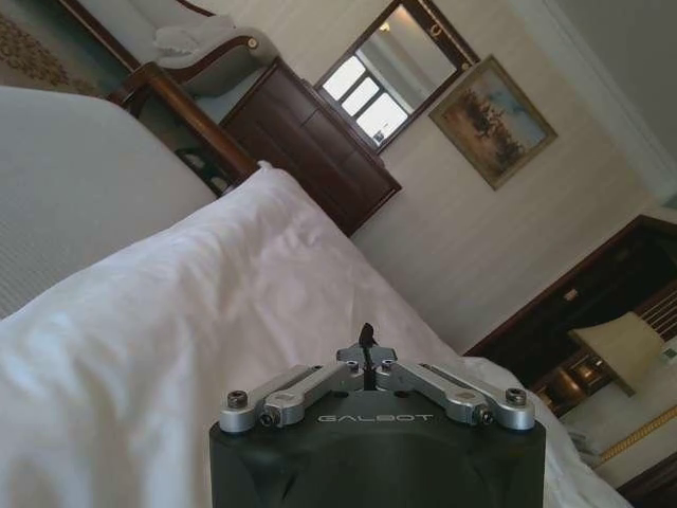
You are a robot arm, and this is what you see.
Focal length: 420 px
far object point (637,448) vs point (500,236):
Point (500,236)
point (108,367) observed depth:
0.32m
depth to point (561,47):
2.99m
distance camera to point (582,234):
3.39m
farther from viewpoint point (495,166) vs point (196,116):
Point (495,166)
